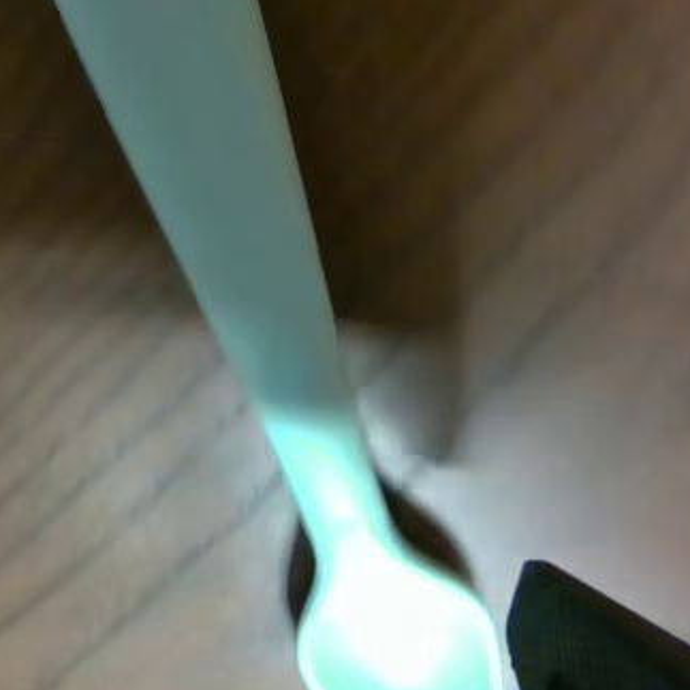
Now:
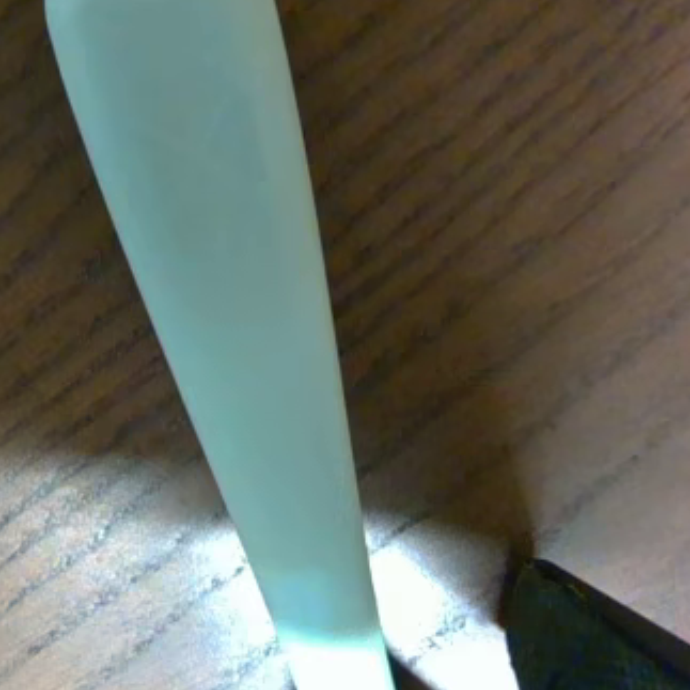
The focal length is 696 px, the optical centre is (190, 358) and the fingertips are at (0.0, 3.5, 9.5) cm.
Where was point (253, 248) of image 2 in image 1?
[222, 105]
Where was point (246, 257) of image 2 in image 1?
[217, 114]
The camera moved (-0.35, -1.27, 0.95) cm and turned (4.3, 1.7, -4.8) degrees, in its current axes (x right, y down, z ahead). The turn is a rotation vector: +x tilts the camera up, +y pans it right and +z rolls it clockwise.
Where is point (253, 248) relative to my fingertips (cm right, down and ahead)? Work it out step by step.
In image 1: (222, 105)
Lens distortion: small
With the camera's turn undone = (222, 105) rotated by (-4.3, -1.7, 4.8) degrees = (219, 165)
Parallax in y = 165 - 248 = -83 px
Pixels from centre = 165 - 358 = -193 px
Depth = (focal length * move down - pixels from centre * move ahead) / parallax = (696 * (-1.27) - (-193) * 0.95) / (-83) = (-883.92 - (-183.35)) / (-83) = -700.57 / (-83) = 8.4 cm
Right of the camera = (x - centre x) * depth / focal length = (253 - 190) * 8.4 / 696 = 0.8 cm
Down from the camera = (y - centre y) * depth / focal length = (248 - 358) * 8.4 / 696 = -1.3 cm
From the fingertips = (right, down, depth) - fingertips = (0.8, -1.3, 8.4) - (0.0, 3.5, 9.5) = (0.8, -4.8, -1.1) cm
Is that point where the fingertips would close? no
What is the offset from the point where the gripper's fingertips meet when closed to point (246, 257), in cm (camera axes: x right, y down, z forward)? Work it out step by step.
In image 1: (217, 114)
Lens distortion: small
With the camera's turn undone = (217, 114) rotated by (-4.3, -1.7, 4.8) degrees = (214, 174)
Parallax in y = 174 - 257 = -83 px
Pixels from centre = 174 - 358 = -184 px
Depth = (focal length * move down - pixels from centre * move ahead) / parallax = (696 * (-1.27) - (-184) * 0.95) / (-83) = (-883.92 - (-174.8)) / (-83) = -709.12 / (-83) = 8.5 cm
Right of the camera = (x - centre x) * depth / focal length = (246 - 190) * 8.5 / 696 = 0.7 cm
Down from the camera = (y - centre y) * depth / focal length = (257 - 358) * 8.5 / 696 = -1.2 cm
From the fingertips = (right, down, depth) - fingertips = (0.7, -1.2, 8.5) - (0.0, 3.5, 9.5) = (0.7, -4.7, -1.0) cm
Is that point where the fingertips would close? no
